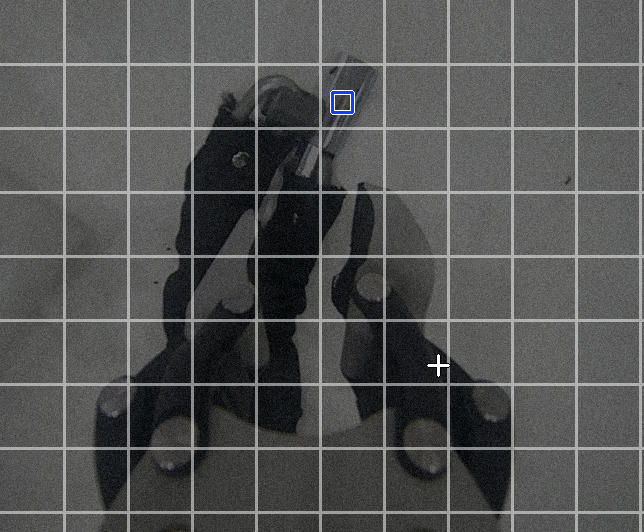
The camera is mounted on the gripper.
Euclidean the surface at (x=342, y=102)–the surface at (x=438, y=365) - 3.7 inches
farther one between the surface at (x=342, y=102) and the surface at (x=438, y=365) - The surface at (x=342, y=102)
